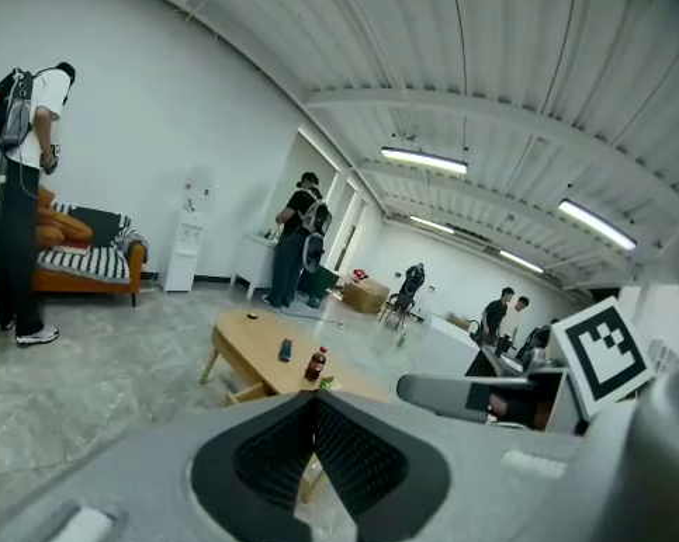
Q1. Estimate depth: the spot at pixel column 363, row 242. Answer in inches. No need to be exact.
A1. The camera is 227 inches from the spot at pixel column 363, row 242.

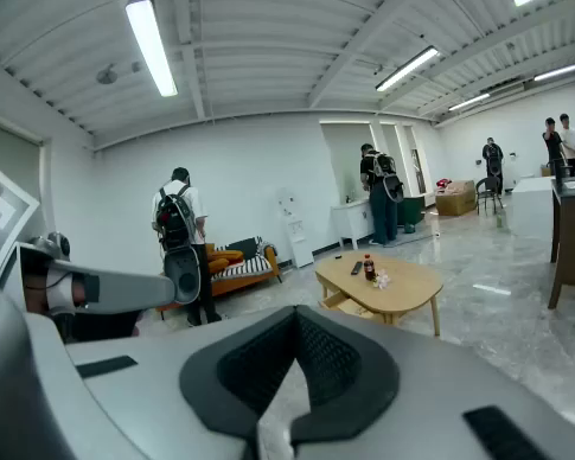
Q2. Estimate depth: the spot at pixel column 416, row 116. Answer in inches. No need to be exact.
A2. The camera is 154 inches from the spot at pixel column 416, row 116.

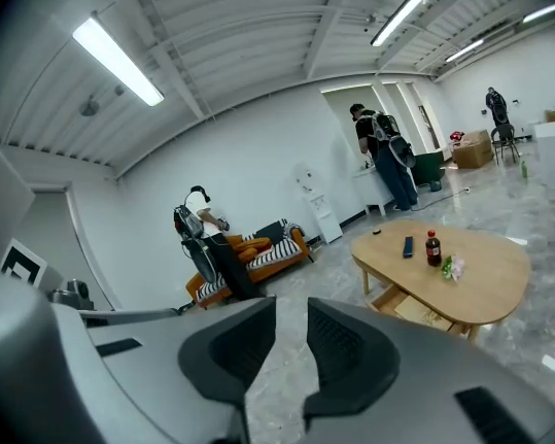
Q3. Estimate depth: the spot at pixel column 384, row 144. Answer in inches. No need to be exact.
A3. The camera is 70 inches from the spot at pixel column 384, row 144.

